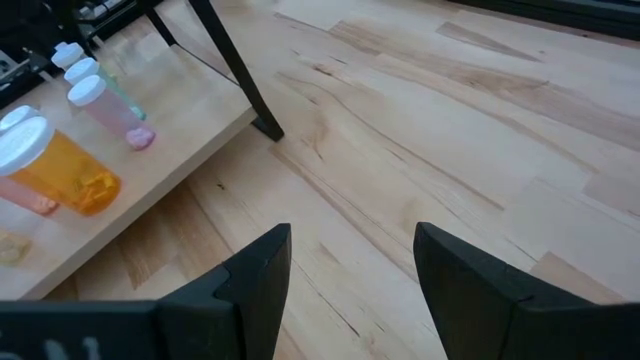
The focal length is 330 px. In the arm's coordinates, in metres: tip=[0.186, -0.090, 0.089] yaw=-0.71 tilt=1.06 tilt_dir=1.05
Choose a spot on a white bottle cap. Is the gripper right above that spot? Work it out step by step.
White bottle cap: pixel (85, 91)
Spot straight below the gripper: (397, 319)
Offset right in the picture ≈ -0.188 m
Offset up in the picture ≈ 0.143 m
Picture right, in the arm's axes = (cos(yaw), sin(yaw)) = (cos(-0.71), sin(-0.71)) = (0.758, -0.652)
Picture up, in the arm's axes = (-sin(yaw), cos(yaw)) = (0.652, 0.758)
Move = offset right × picture right + offset up × picture up = -0.188 × (0.758, -0.652) + 0.143 × (0.652, 0.758) = (-0.049, 0.231) m
Target = tip + move = (0.186, -0.090) + (-0.049, 0.231) = (0.137, 0.141) m
Length of the move = √((-0.049)² + 0.231²) = 0.236 m
Lined up (within 0.02 m)? 0.236 ≥ 0.02, so no
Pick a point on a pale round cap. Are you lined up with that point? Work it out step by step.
Pale round cap: pixel (85, 68)
Spot straight below the gripper: (397, 319)
Offset right in the picture ≈ -0.204 m
Offset up in the picture ≈ 0.177 m
Picture right, in the arm's axes = (cos(yaw), sin(yaw)) = (cos(-0.71), sin(-0.71)) = (0.758, -0.652)
Picture up, in the arm's axes = (-sin(yaw), cos(yaw)) = (0.652, 0.758)
Move = offset right × picture right + offset up × picture up = -0.204 × (0.758, -0.652) + 0.177 × (0.652, 0.758) = (-0.039, 0.267) m
Target = tip + move = (0.186, -0.090) + (-0.039, 0.267) = (0.147, 0.177) m
Length of the move = √((-0.039)² + 0.267²) = 0.270 m
Lined up (within 0.02 m)? 0.270 ≥ 0.02, so no
